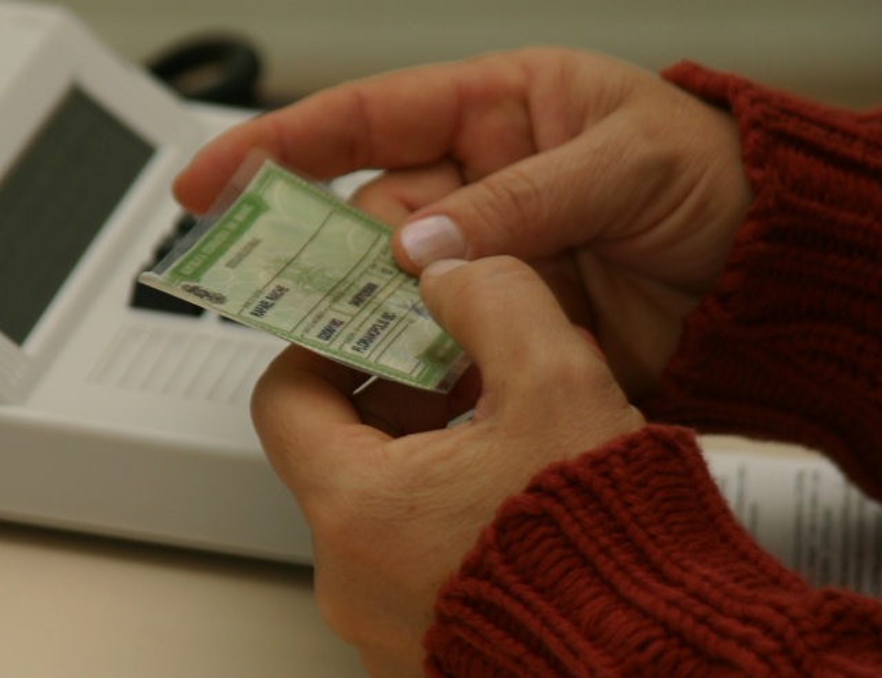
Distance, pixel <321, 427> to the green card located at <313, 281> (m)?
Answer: 0.049 m.
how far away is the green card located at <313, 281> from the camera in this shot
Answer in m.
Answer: 0.470 m.
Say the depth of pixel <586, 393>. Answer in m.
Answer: 0.419 m.
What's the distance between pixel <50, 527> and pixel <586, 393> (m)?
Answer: 0.176 m.
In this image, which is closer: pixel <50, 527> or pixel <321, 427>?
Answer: Pixel <321, 427>.
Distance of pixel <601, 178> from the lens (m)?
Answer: 0.483 m.
